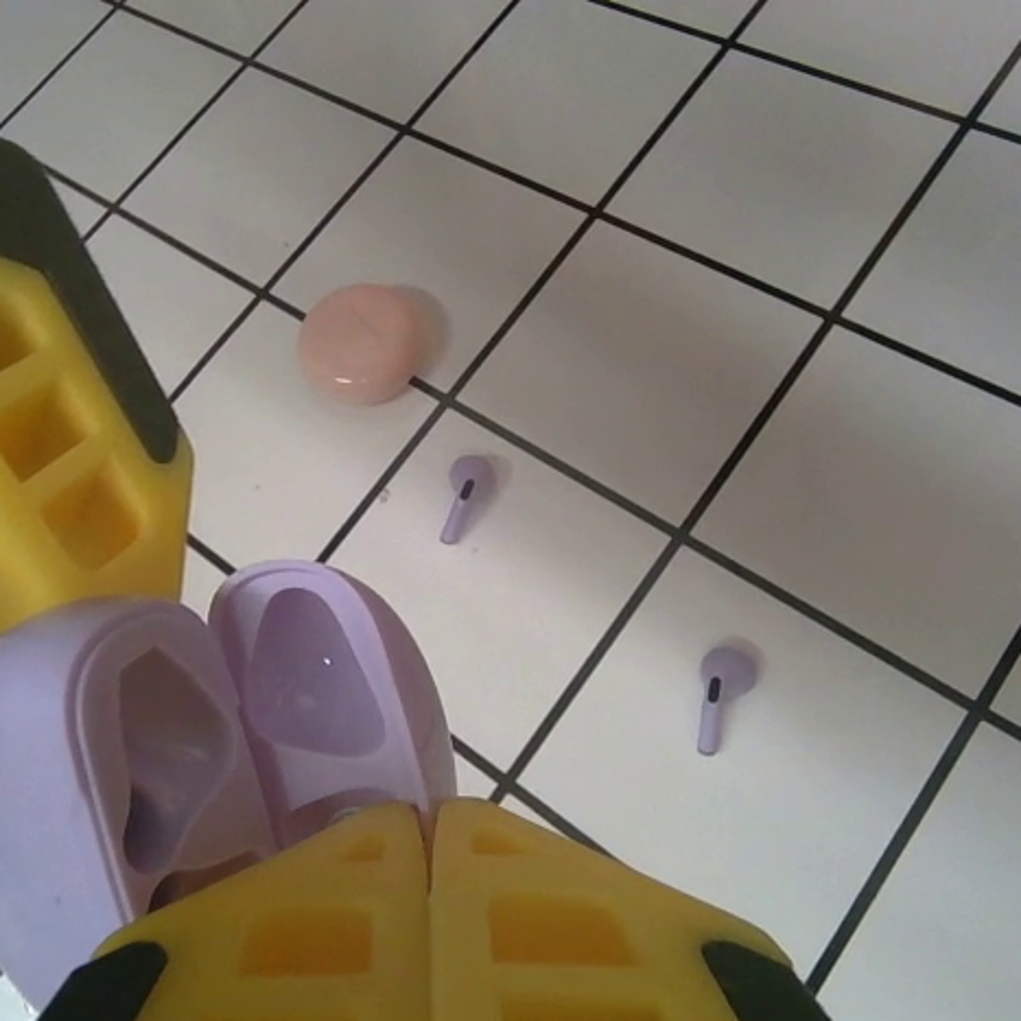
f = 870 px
How much is the width of the pink case at (366, 342)? Tell me briefly.
Answer: 5 centimeters wide.
How much is the width of one of the tiles? Tell me briefly.
Answer: 9 centimeters wide.
Please tell me whether one of the tiles or the open lilac case at (182, 742) is farther from the camera. Tell me briefly.
Answer: Probably the tiles.
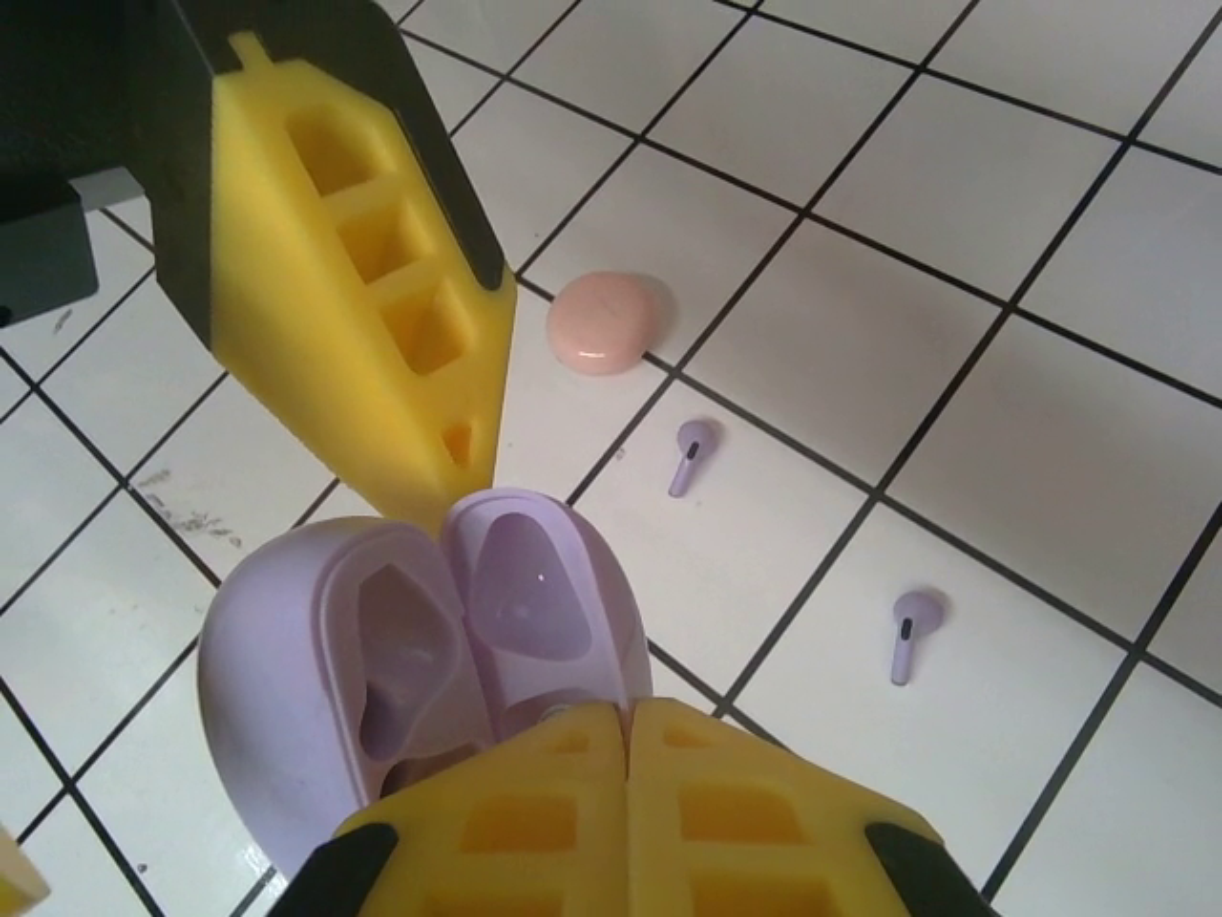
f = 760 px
How much is the width of the closed pale pink case at (611, 319)? Tell me briefly.
Answer: 5 centimeters wide.
Please tell me whether the closed pale pink case at (611, 319) or the lilac charging case at (363, 650) is farther from the camera. Tell me briefly.
Answer: Probably the closed pale pink case.
